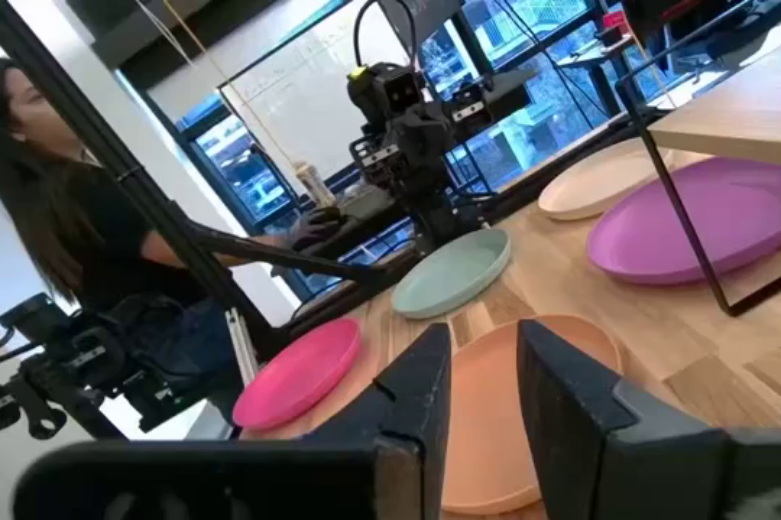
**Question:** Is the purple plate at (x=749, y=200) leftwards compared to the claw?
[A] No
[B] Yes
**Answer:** [A]

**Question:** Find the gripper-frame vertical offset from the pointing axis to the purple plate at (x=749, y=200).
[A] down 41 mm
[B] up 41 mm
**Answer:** [A]

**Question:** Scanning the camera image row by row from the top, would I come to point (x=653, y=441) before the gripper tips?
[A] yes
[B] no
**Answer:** [B]

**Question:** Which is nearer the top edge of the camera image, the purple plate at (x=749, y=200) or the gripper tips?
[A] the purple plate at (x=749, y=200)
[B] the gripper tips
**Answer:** [A]

